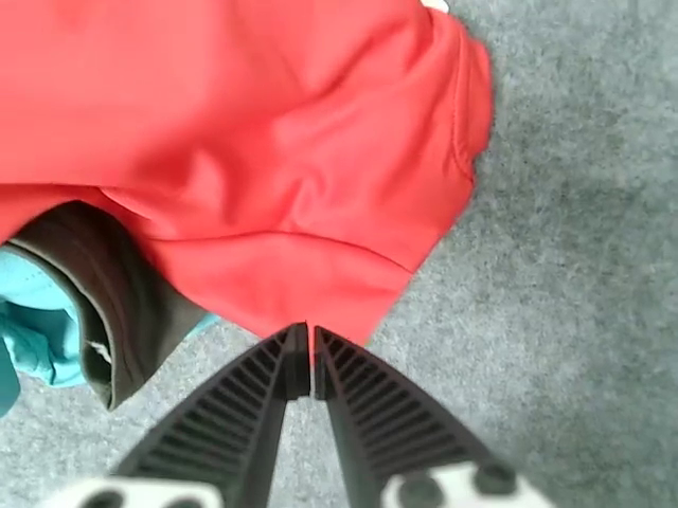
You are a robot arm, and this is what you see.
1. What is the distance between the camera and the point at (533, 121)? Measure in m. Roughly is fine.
0.21 meters
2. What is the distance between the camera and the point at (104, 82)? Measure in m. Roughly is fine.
0.14 meters
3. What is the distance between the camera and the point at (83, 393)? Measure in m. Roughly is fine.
0.23 meters
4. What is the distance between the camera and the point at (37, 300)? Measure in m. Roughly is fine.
0.16 meters
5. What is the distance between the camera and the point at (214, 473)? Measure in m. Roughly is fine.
0.08 meters
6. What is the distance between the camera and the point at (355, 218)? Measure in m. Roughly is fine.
0.19 meters
